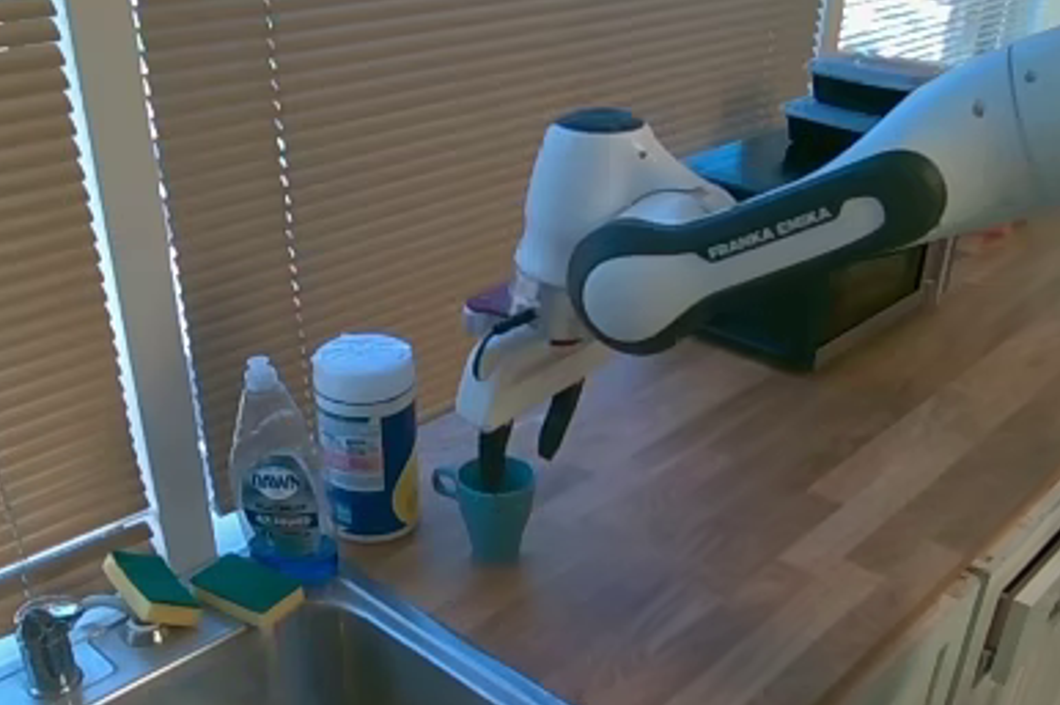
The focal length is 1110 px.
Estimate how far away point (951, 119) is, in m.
0.686
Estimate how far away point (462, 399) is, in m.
0.933
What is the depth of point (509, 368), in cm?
91.1
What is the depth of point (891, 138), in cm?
69.7
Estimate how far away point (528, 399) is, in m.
0.964
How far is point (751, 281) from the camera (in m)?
0.743
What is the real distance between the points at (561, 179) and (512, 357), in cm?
14.7
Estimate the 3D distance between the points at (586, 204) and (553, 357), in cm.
15.7
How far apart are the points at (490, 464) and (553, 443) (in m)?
0.093
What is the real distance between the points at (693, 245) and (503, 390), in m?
0.231
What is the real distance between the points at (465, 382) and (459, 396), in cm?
1.5
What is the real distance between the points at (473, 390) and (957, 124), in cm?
40.7
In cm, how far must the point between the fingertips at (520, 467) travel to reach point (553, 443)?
4.3
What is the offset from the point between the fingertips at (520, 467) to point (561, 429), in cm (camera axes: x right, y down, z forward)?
4.0, -3.7, 0.0
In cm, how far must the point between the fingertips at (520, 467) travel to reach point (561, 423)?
5.8
